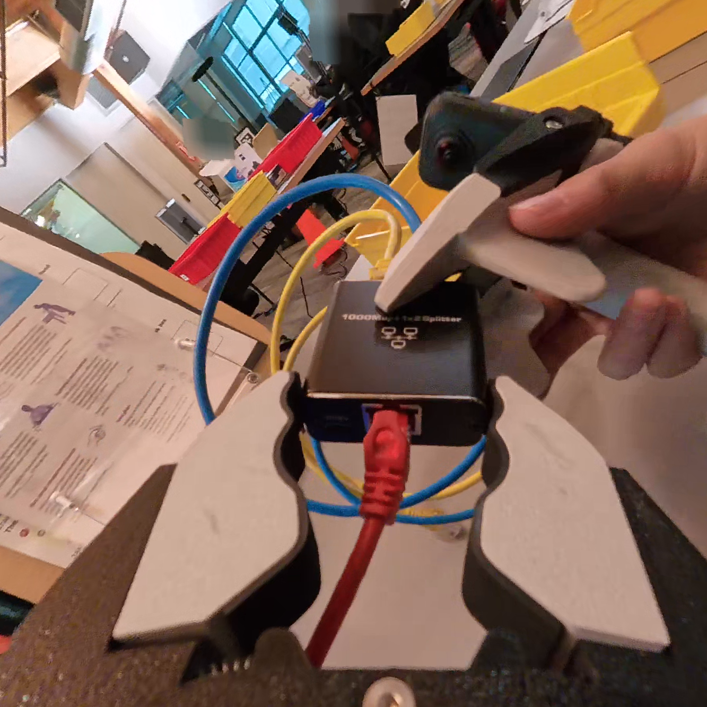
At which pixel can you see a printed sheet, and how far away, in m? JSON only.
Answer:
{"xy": [22, 345], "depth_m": 0.458}

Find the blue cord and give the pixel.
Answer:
(214, 301)

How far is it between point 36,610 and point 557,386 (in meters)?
0.325

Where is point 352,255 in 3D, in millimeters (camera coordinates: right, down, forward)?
(22, -706, 3425)

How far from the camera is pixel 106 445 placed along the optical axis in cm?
43.1

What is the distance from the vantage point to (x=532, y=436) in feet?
0.303

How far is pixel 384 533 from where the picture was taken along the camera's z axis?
0.335 m

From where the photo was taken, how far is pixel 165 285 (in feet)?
1.740

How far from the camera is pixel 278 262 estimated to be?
5.188 meters

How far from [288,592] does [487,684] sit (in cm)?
3.4

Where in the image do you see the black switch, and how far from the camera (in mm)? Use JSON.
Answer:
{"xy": [402, 351], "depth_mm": 127}

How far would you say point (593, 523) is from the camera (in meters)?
0.069

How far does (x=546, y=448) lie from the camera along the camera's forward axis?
0.289ft

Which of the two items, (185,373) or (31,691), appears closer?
(31,691)

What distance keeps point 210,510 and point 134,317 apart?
47.6cm

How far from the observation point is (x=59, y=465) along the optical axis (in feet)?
1.359

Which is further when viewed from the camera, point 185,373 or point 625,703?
point 185,373

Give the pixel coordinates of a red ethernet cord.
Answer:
(382, 461)

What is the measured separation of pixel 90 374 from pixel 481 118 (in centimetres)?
42.6

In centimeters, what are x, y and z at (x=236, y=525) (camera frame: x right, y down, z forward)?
(-2.0, 3.1, 7.4)
